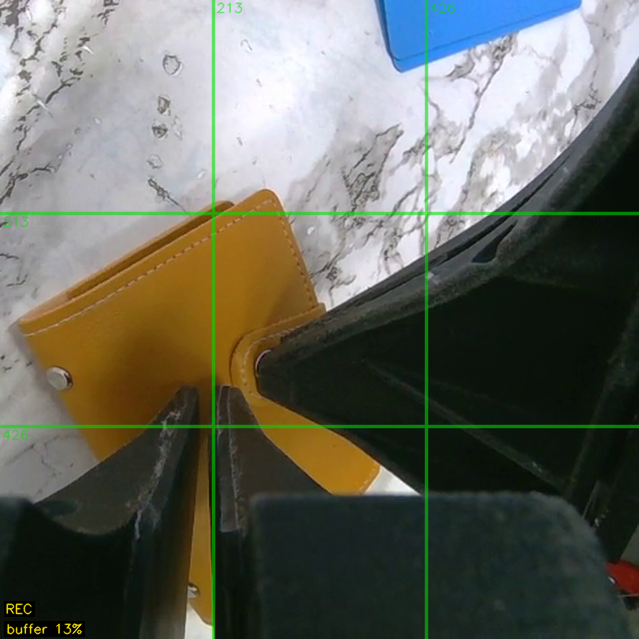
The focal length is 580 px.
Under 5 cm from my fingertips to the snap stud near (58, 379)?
yes
